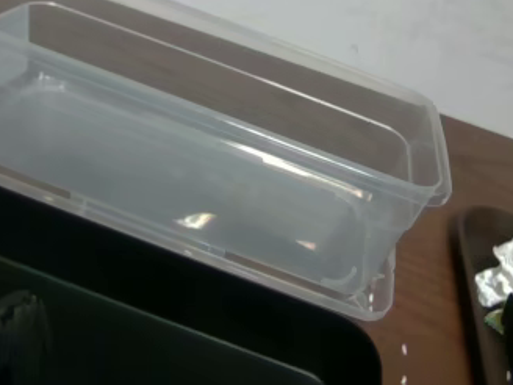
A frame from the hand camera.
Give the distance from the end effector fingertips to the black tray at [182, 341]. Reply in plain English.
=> The Euclidean distance from the gripper fingertips to the black tray at [182, 341] is 19.5 centimetres.
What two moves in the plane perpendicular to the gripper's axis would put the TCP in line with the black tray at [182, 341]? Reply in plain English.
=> The alignment correction needed for the black tray at [182, 341] in the tool frame is 4.8 centimetres to the left and 14.4 centimetres down.
